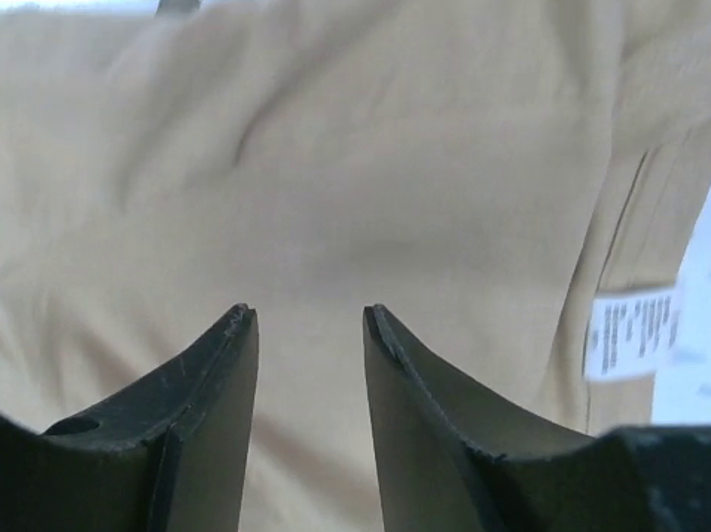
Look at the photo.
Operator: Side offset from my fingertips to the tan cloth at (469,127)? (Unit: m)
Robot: right 0.047 m
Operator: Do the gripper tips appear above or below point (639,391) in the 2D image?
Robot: above
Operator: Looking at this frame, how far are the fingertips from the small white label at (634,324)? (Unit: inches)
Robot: 4.6 in
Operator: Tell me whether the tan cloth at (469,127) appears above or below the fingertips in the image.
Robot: above
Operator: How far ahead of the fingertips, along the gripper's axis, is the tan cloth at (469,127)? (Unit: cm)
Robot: 5.6 cm
